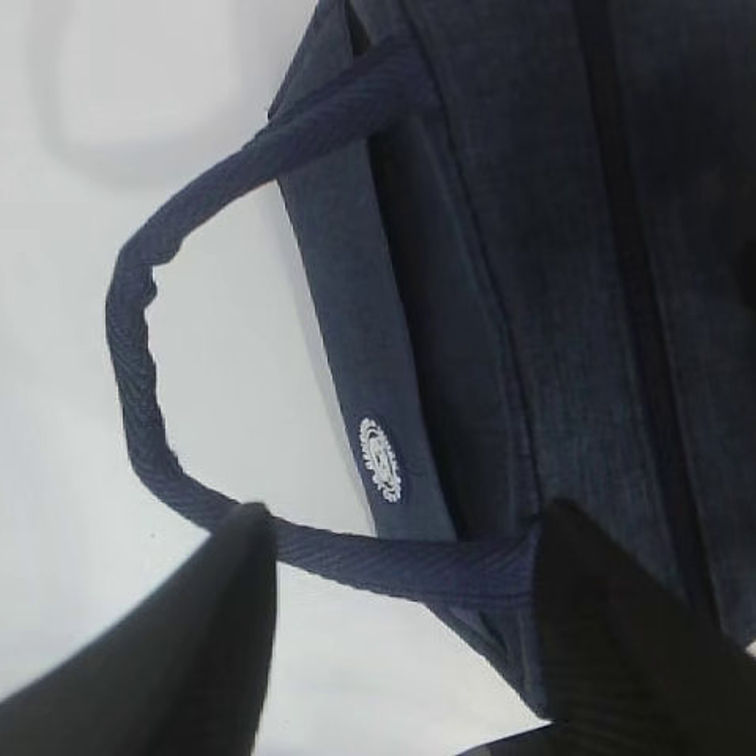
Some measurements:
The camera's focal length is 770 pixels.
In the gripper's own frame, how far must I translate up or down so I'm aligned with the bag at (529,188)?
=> Up: 4.9 cm
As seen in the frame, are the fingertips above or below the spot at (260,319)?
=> Below
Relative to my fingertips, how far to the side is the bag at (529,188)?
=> Right: 2.6 cm
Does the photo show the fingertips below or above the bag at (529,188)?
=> Below
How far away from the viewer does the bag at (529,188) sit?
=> 16.6 cm
